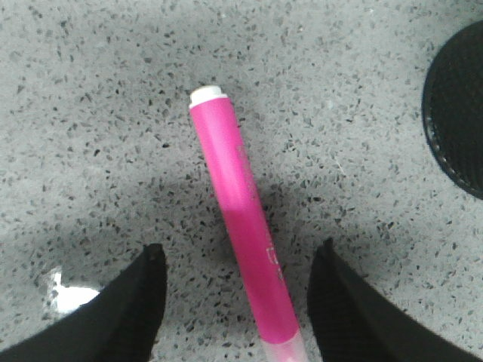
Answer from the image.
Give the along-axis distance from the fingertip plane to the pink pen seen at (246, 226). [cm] 2.1 cm
